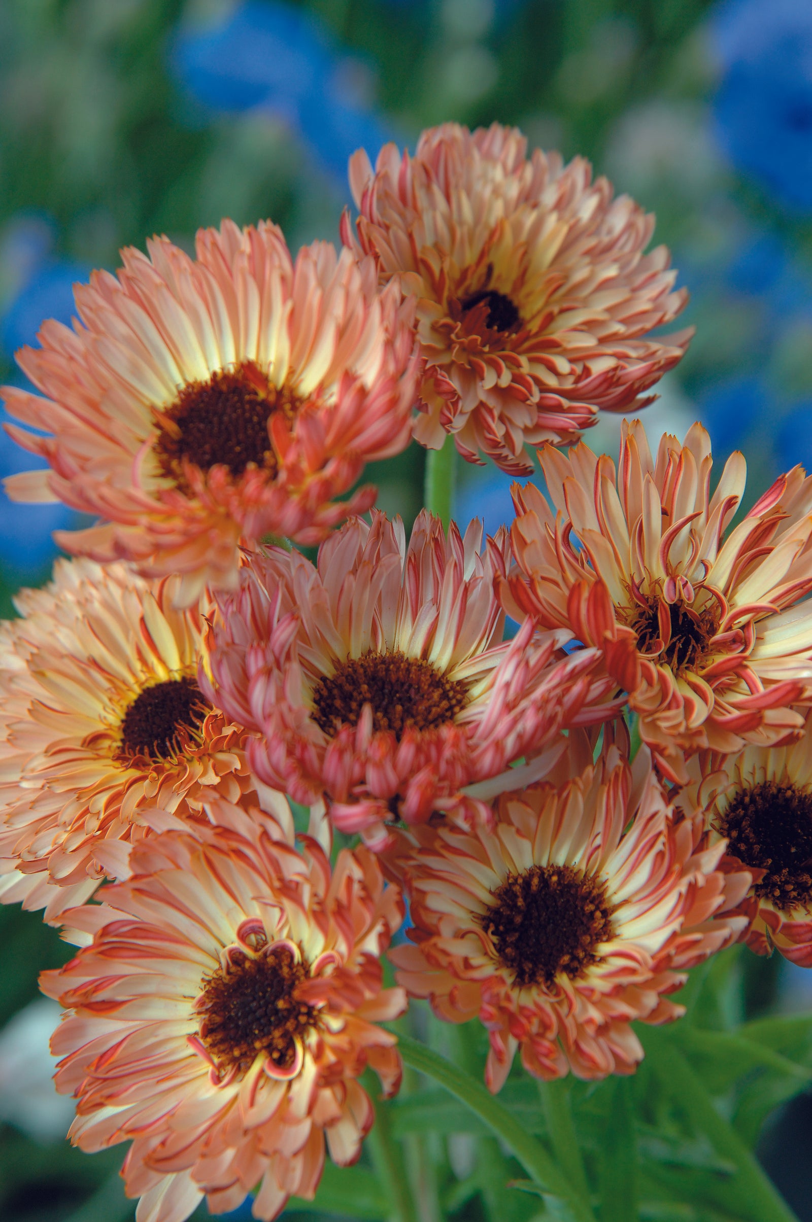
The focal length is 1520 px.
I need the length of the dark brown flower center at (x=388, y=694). 24 mm
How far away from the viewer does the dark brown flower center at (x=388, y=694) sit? 237 mm
